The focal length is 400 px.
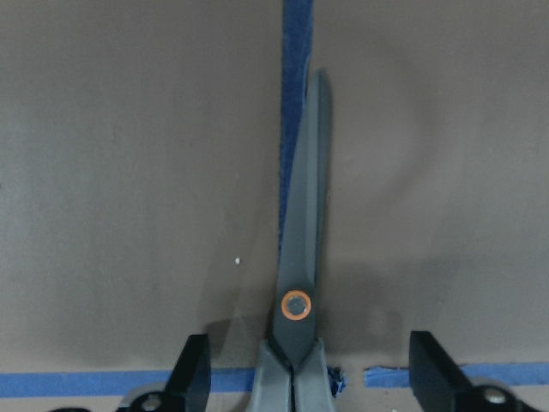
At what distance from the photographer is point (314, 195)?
14.2 cm

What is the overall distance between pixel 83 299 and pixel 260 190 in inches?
3.02

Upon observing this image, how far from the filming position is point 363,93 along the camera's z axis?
0.141 metres

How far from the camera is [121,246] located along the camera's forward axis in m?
0.144

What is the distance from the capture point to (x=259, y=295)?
0.493 ft

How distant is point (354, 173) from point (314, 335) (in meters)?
0.062

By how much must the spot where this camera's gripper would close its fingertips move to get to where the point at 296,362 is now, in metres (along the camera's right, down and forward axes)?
(-0.005, 0.001, -0.011)

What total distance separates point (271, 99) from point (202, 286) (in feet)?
0.238

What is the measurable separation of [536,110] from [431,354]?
96 millimetres

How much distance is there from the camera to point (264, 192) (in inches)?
5.68

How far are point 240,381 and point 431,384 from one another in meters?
0.070

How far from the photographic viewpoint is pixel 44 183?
0.457 feet

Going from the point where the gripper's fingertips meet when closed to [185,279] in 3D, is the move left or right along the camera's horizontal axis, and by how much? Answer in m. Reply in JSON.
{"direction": "left", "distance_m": 0.046}

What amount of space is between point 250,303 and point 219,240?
0.089ft

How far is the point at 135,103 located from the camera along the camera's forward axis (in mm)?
137

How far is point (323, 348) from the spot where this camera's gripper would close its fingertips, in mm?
10

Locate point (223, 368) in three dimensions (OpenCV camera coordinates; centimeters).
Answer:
(-2.1, 6.2, 15.4)

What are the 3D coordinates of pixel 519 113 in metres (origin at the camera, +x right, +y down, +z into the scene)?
(0.088, -0.034, 0.145)

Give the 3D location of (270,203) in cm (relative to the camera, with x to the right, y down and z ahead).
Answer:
(-0.2, -0.1, 14.5)

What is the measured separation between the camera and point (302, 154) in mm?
140

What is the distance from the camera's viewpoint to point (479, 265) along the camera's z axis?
15.3cm
